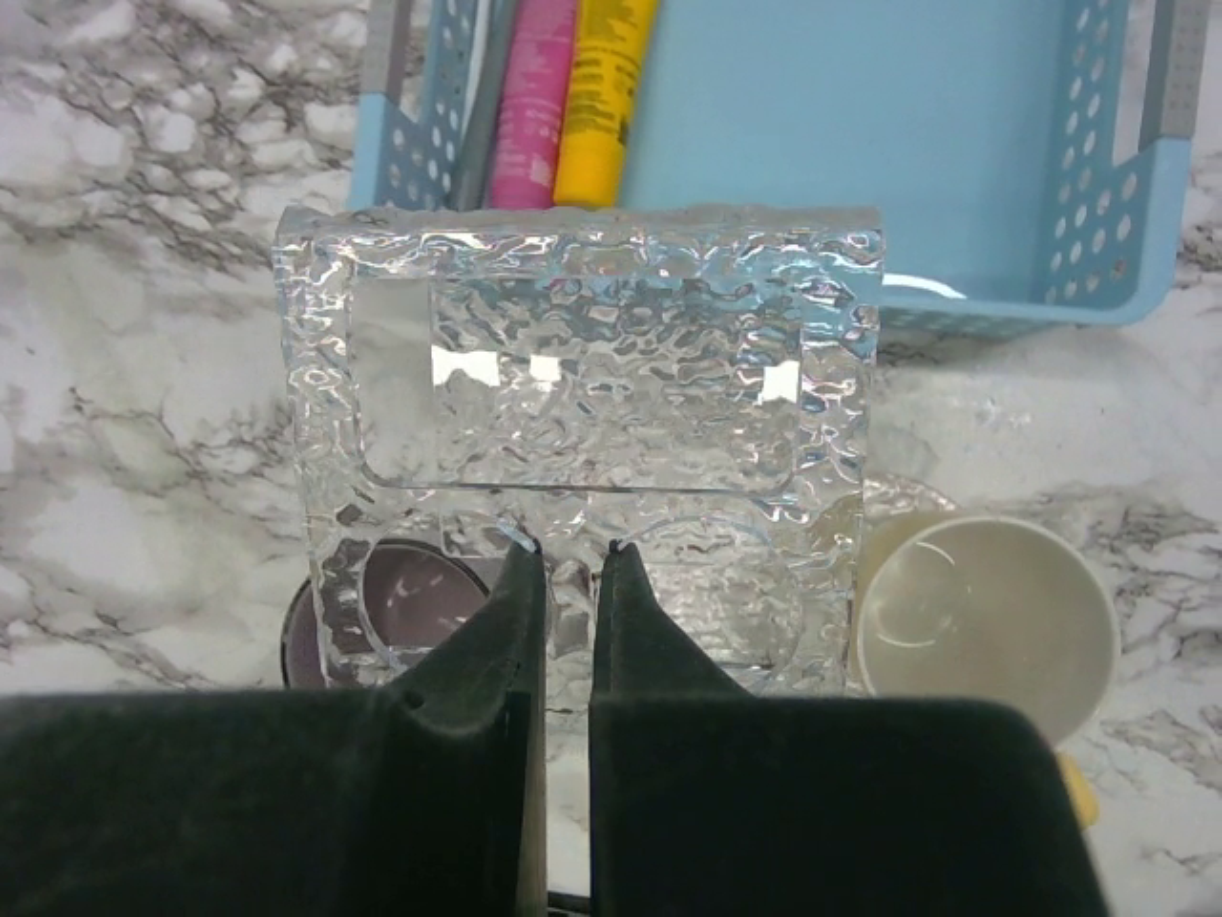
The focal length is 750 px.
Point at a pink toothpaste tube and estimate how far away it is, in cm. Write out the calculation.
Pixel: (541, 52)
Edge pixels: (503, 99), (563, 108)
Size in the image = √((563 − 503)² + (108 − 99)²) = 61 px
Real size ≈ 2.8 cm
Distance = focal length × real size / size in the image = 750 × 2.8 / 61 = 34.4 cm
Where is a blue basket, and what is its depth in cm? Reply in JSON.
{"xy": [957, 115], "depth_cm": 33.6}
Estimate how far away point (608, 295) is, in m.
0.128
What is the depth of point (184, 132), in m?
0.386
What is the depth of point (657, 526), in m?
0.139
